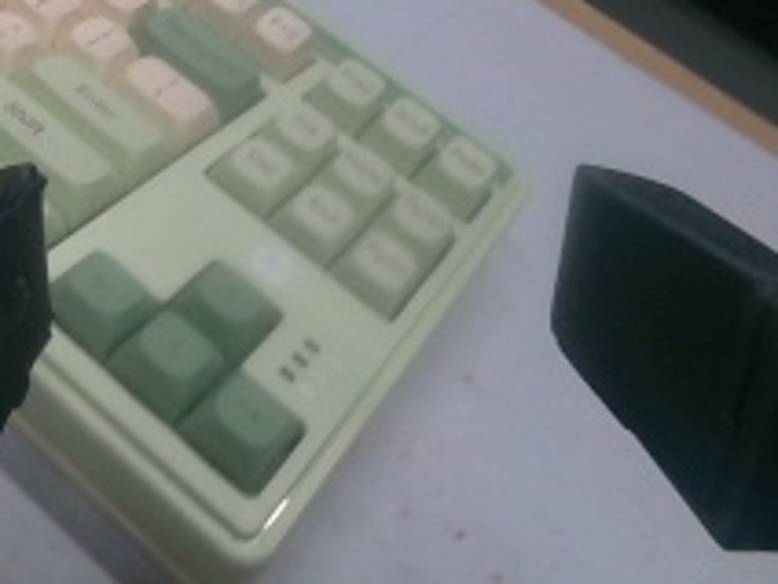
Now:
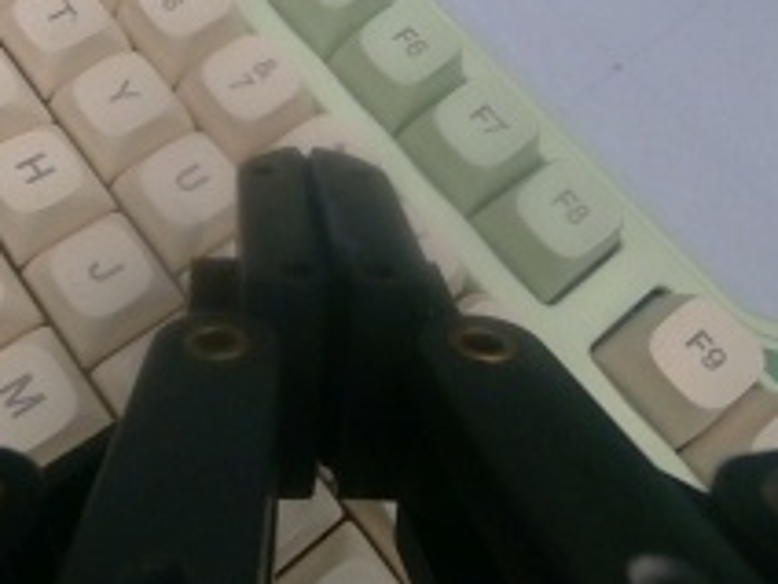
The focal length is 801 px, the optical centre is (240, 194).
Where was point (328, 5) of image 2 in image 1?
out of view
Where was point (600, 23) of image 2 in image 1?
out of view
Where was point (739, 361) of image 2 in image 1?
out of view
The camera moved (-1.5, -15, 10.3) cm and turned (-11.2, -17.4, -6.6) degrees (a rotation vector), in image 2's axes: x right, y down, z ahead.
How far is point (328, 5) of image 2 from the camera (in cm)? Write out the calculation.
Same point in image 1: out of view, so can't triangulate
Depth by eye ≈ 13.9 cm
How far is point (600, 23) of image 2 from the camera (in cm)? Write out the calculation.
Same point in image 1: out of view, so can't triangulate
Depth by eye ≈ 20.4 cm
